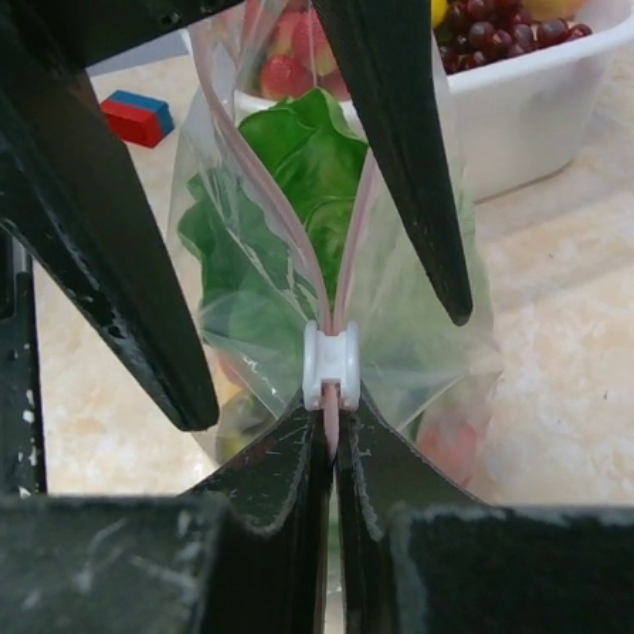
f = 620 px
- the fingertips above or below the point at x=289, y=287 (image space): below
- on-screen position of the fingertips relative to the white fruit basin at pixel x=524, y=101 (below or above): below
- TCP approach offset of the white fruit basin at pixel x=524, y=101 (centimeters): 31.6
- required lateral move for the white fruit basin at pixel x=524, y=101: right
